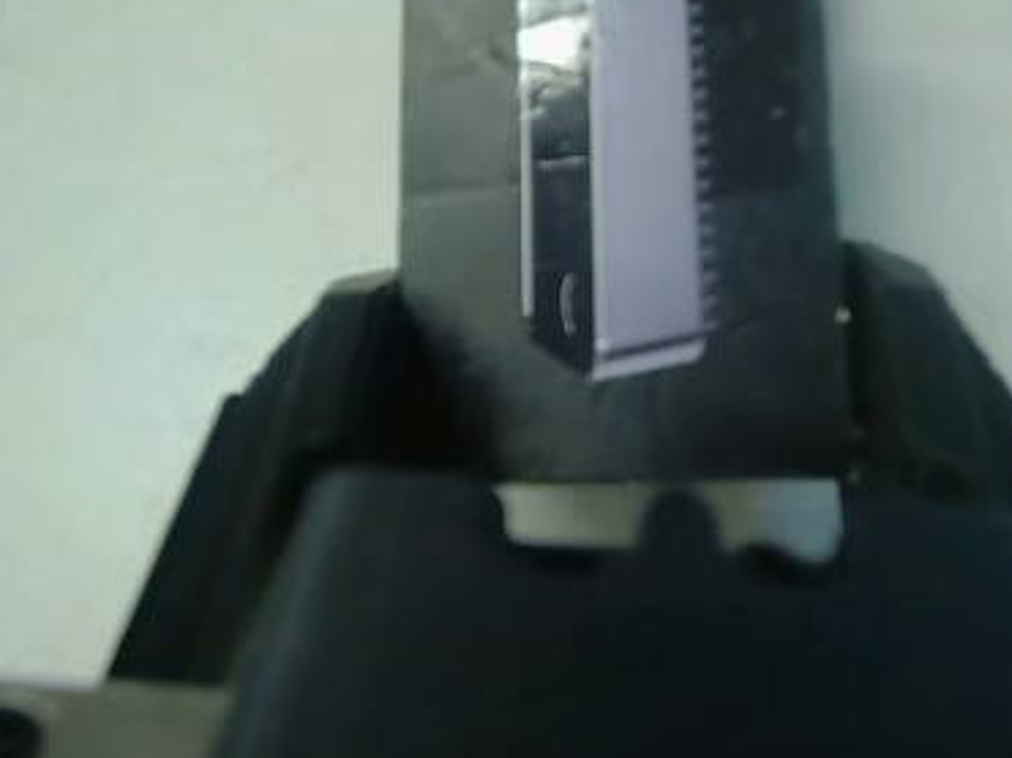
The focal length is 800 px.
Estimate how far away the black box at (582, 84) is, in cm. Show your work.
Real size ≈ 5.2 cm
Edge pixels: (406, 94), (822, 72)
Apparent size = √((822 - 406)² + (94 - 72)²) = 417 px
Depth = focal length × real size / apparent size = 800 × 5.2 / 417 = 10.0 cm
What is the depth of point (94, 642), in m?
0.12
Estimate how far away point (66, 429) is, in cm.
13.7
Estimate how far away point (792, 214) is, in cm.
9.4
